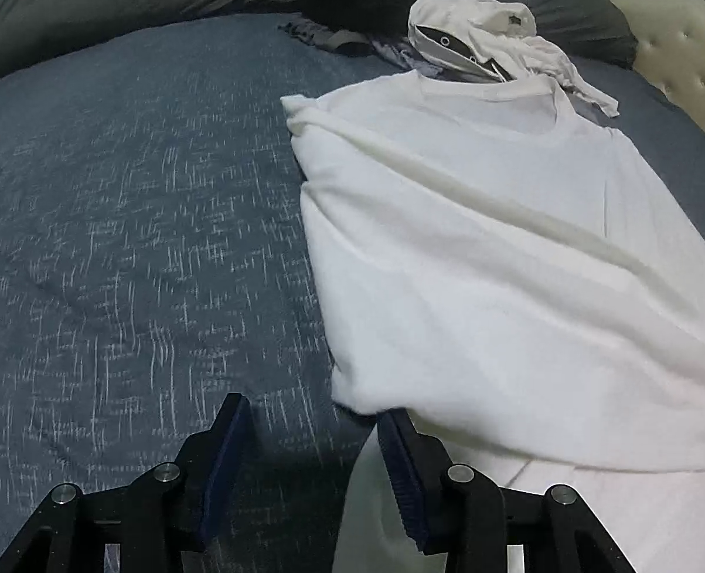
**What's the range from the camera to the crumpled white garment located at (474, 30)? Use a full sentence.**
The distance between the camera and the crumpled white garment located at (474, 30) comes out to 36.7 cm.

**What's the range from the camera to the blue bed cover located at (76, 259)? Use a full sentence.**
The distance between the camera and the blue bed cover located at (76, 259) comes out to 15.9 cm.

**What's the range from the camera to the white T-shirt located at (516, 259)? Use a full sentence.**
The distance between the camera and the white T-shirt located at (516, 259) comes out to 17.7 cm.

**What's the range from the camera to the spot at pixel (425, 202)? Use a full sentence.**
The distance between the camera and the spot at pixel (425, 202) comes out to 18.9 cm.

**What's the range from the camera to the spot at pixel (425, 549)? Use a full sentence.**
The distance between the camera and the spot at pixel (425, 549) comes out to 6.2 cm.

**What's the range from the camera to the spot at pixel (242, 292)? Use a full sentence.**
The distance between the camera and the spot at pixel (242, 292) comes out to 16.2 cm.

